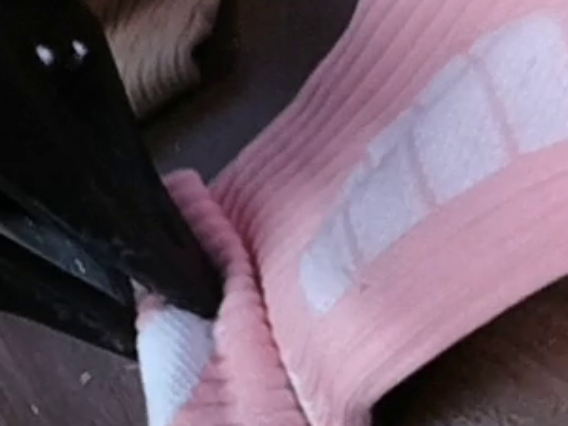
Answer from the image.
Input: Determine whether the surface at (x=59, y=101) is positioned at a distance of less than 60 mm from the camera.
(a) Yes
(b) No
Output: (b)
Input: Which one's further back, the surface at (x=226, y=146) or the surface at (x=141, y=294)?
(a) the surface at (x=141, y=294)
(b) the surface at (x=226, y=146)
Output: (b)
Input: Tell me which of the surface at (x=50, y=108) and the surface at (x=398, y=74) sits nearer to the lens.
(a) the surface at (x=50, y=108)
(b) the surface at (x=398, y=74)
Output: (a)
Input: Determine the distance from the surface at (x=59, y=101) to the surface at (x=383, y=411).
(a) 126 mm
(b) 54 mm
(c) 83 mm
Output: (c)
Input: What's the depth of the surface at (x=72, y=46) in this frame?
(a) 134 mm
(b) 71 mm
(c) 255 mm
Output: (a)
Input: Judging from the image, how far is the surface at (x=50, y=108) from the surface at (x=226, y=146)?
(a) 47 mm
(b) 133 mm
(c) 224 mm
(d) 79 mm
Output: (d)
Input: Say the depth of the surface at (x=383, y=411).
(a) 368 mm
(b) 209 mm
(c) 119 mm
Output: (c)
